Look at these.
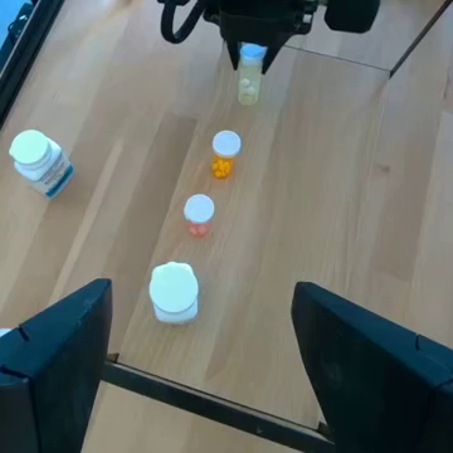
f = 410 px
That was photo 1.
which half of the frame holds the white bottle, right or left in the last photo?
left
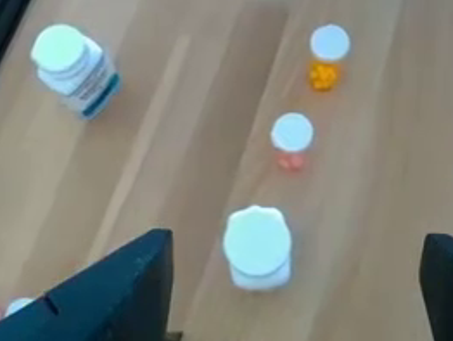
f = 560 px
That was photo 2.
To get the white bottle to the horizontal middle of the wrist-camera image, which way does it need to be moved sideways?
right
